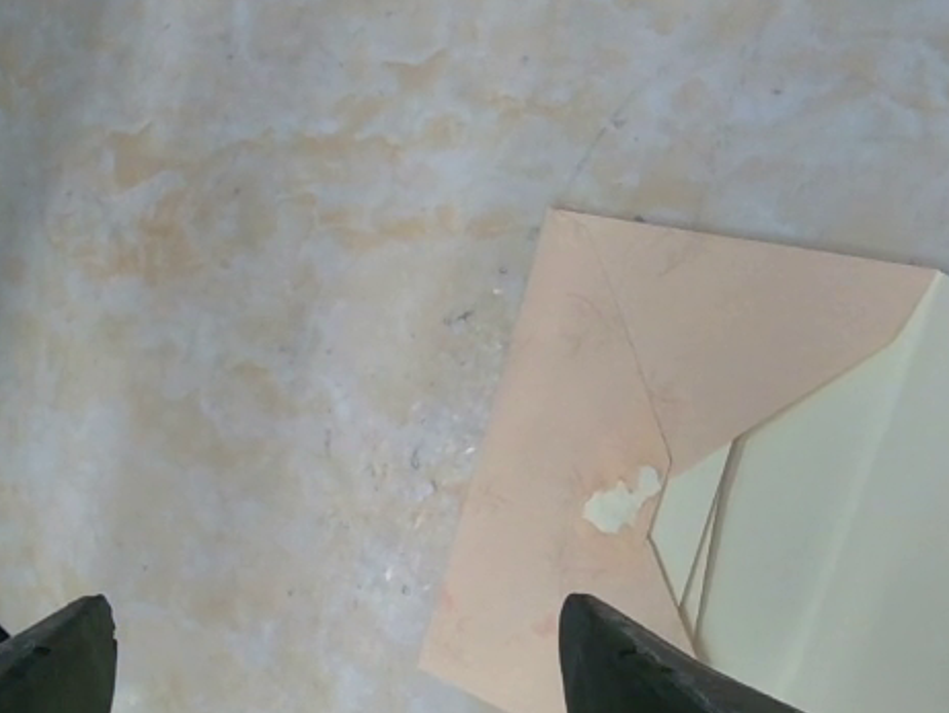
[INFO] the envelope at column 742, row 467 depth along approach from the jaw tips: 88 millimeters
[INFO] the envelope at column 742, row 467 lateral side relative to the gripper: Right
